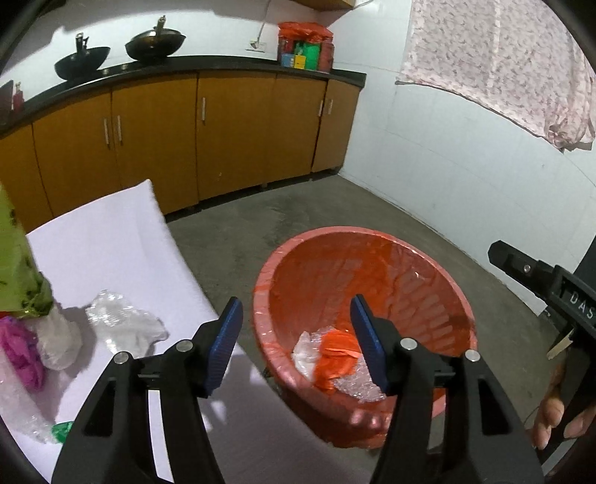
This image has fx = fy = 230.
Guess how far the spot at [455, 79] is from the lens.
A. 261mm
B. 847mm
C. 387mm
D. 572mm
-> B. 847mm
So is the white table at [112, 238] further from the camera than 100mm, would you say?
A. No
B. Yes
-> B. Yes
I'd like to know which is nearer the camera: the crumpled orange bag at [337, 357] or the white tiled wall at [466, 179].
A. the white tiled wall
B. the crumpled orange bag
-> B. the crumpled orange bag
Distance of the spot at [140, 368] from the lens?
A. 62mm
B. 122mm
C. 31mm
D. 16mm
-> A. 62mm
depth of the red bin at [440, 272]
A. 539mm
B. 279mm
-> B. 279mm
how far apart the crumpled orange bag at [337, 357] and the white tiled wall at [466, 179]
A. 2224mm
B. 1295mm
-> B. 1295mm
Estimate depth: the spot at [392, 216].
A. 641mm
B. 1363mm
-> B. 1363mm
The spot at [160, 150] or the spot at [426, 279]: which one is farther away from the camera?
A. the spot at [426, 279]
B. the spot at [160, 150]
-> B. the spot at [160, 150]
